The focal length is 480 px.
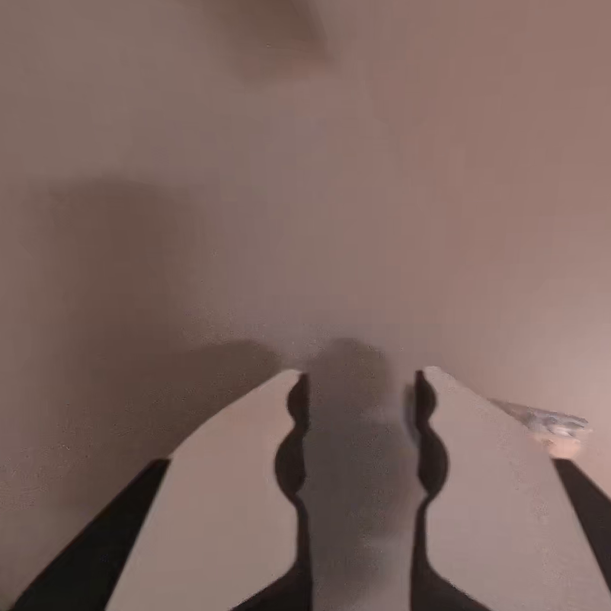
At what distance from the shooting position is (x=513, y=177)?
6.54 inches

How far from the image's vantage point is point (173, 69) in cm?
19.0

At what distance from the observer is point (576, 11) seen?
0.166 metres

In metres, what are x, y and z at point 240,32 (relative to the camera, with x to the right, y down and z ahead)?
(-0.019, -0.087, 0.187)

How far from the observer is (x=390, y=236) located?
173 millimetres

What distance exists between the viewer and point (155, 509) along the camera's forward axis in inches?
3.14

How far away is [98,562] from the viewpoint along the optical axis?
0.231ft

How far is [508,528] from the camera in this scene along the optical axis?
69 mm

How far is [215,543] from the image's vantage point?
72 millimetres

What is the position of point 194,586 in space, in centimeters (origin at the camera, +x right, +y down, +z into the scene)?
(-1.6, 4.1, 6.4)

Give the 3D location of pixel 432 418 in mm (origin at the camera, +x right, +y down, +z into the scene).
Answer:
(28, 25, 100)

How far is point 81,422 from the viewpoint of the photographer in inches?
7.43
